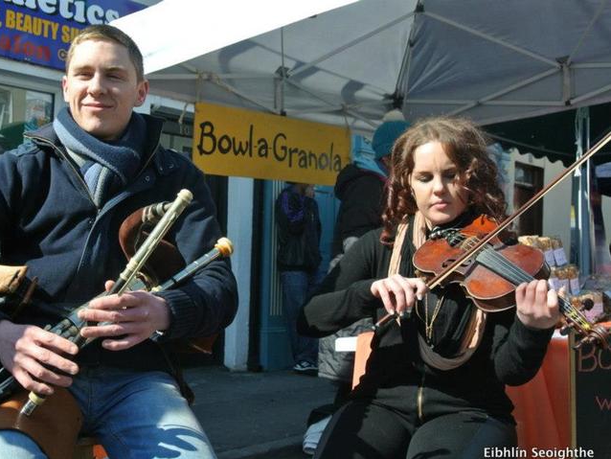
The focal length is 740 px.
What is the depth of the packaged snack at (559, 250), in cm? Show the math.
Endpoints: (554, 237), (562, 266)
Actual size ≈ 15.3 cm
Apparent size = sqrt((562 - 554)^2 + (266 - 237)^2) = 30 px
Distance = focal length * actual size / apparent size = 740 * 15.3 / 30 = 377.4 cm
